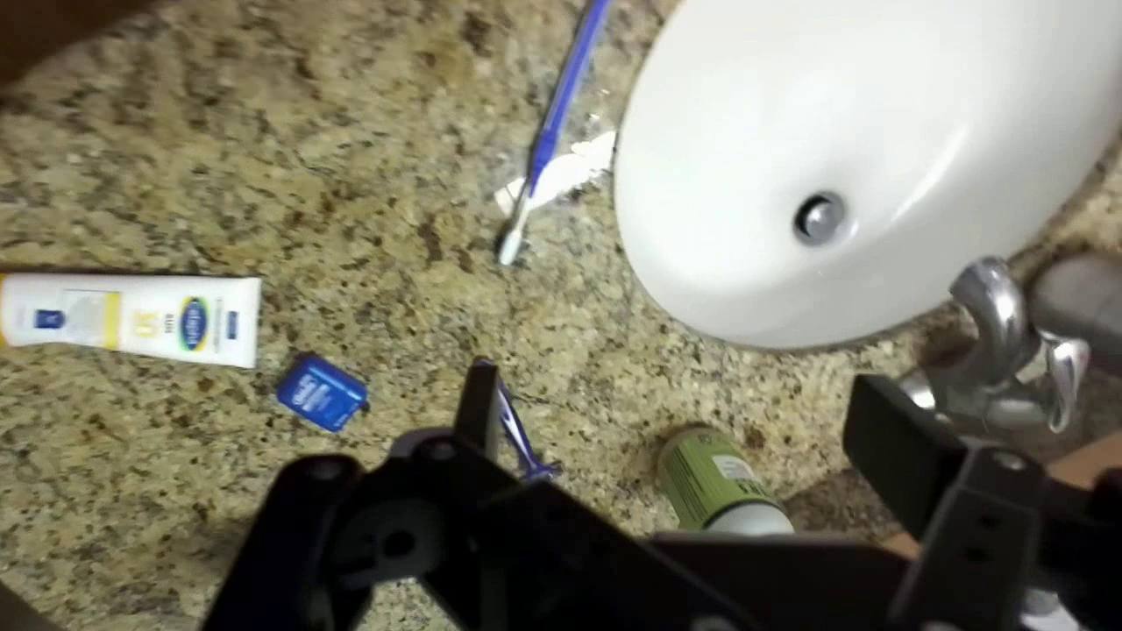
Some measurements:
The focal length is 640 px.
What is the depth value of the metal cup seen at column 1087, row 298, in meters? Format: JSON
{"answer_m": 0.48}
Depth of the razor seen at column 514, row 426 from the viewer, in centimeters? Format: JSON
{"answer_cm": 50}
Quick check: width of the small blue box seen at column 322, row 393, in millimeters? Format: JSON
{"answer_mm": 54}
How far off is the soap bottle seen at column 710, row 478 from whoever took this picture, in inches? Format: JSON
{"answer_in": 19}
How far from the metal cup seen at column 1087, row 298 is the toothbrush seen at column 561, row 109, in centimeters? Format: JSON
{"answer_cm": 42}
